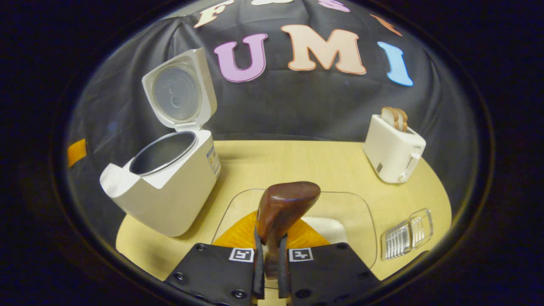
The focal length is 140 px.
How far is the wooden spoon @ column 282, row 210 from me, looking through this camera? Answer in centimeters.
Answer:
7.2 cm.
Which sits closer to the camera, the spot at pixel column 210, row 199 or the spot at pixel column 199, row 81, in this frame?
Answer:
Should be the spot at pixel column 199, row 81.
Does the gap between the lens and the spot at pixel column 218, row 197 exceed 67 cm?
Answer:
no
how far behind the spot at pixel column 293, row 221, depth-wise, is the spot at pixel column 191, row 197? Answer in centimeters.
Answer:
The gap is 14.4 cm.
